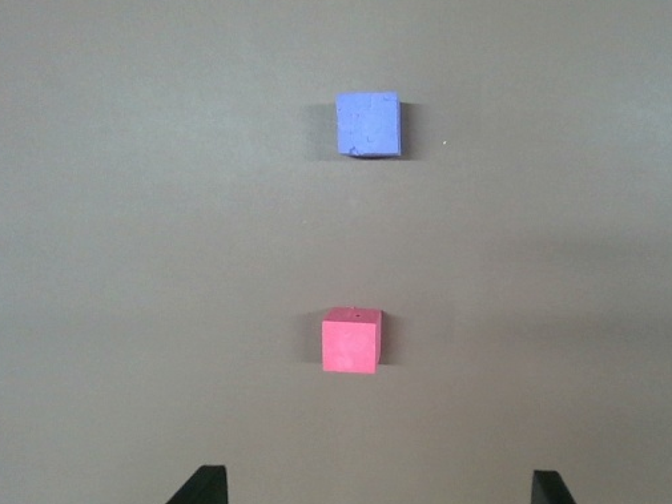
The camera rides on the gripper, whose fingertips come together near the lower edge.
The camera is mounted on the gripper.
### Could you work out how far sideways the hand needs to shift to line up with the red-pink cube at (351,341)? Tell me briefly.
Just about 58 mm left.

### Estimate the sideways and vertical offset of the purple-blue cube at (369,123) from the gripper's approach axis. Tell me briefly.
Move the gripper 34 mm left and 214 mm up.

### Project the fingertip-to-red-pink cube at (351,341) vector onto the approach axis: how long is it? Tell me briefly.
408 mm.

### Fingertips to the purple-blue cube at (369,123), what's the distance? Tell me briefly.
432 mm, roughly.

